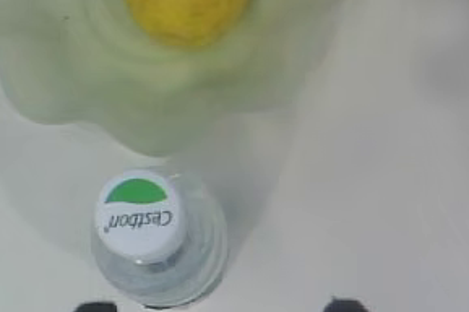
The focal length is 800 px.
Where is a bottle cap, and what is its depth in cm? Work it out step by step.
Pixel: (138, 216)
Endpoints: (140, 171), (140, 262)
Apparent size = 262 - 171 = 91 px
Actual size ≈ 3.2 cm
Depth = focal length × actual size / apparent size = 800 × 3.2 / 91 = 28.1 cm
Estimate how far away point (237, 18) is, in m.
0.451
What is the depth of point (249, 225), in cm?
45.1
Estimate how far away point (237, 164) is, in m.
0.460
